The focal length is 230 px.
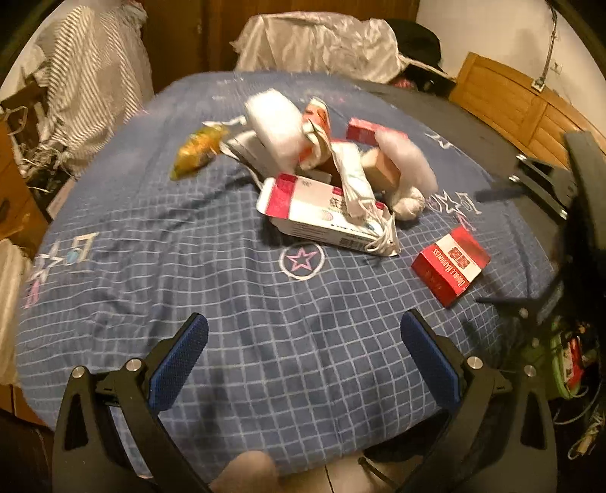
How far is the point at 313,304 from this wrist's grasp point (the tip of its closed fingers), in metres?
0.041

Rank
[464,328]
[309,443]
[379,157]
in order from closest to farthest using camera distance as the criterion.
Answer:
[309,443]
[464,328]
[379,157]

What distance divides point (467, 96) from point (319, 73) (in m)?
1.095

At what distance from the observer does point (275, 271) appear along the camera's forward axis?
18.6cm

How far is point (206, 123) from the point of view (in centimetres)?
38.4

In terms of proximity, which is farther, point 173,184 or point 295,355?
point 173,184

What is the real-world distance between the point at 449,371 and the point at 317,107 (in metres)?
0.260

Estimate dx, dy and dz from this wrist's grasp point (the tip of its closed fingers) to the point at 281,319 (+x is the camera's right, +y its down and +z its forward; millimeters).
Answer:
(-16, 11, 27)

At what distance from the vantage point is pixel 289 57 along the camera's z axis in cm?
103.9

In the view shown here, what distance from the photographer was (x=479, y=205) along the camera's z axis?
1.109 ft

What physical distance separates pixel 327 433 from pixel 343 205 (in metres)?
0.192

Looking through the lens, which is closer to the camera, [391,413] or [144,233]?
[391,413]

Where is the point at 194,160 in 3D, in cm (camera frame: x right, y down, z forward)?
(-14.2, -11.7, 25.7)

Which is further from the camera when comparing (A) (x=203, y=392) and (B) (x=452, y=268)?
(B) (x=452, y=268)

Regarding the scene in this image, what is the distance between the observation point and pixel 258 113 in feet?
0.658

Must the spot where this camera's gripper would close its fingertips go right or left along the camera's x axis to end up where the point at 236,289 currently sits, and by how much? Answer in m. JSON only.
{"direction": "left", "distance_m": 0.051}

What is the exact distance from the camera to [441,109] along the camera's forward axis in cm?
87.9

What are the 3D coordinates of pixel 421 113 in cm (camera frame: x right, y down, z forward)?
(43.9, -53.1, 69.5)

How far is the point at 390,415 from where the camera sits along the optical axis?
0.126 m

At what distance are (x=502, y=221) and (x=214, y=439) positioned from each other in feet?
1.655

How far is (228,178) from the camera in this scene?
0.261m

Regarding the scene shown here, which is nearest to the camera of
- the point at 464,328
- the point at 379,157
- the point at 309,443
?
the point at 309,443

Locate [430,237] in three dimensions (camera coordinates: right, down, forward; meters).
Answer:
(0.143, -0.018, 0.241)

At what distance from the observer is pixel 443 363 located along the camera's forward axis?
6.9 centimetres

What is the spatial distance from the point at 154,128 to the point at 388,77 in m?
1.428

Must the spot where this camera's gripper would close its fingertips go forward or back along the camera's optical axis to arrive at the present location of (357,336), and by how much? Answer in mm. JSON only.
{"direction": "forward", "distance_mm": 28}

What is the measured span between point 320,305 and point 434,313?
103mm
